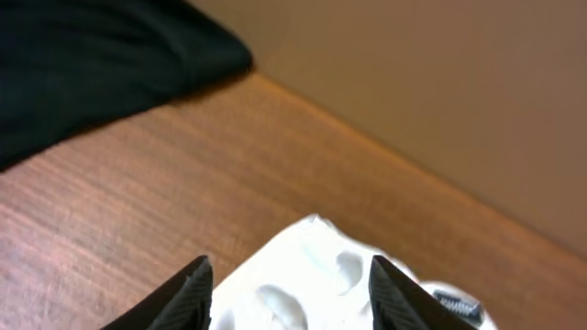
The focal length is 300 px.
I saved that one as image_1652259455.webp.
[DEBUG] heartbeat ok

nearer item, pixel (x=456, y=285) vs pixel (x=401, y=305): pixel (x=401, y=305)
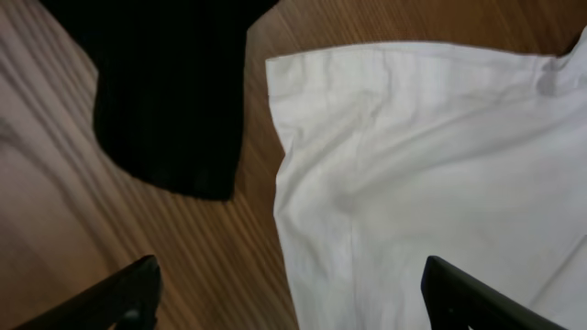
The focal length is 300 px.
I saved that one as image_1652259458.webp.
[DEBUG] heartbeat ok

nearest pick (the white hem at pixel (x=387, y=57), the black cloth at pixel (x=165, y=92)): the black cloth
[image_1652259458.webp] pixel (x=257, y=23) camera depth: 21 cm
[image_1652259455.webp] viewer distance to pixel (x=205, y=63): 22 cm
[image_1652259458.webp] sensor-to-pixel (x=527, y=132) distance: 24 cm
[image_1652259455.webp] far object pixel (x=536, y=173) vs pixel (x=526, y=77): pixel (x=536, y=173)
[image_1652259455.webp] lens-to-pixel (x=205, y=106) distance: 22 cm
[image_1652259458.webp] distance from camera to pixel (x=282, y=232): 23 cm
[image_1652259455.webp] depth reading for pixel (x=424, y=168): 24 cm
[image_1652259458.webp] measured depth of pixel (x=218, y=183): 21 cm
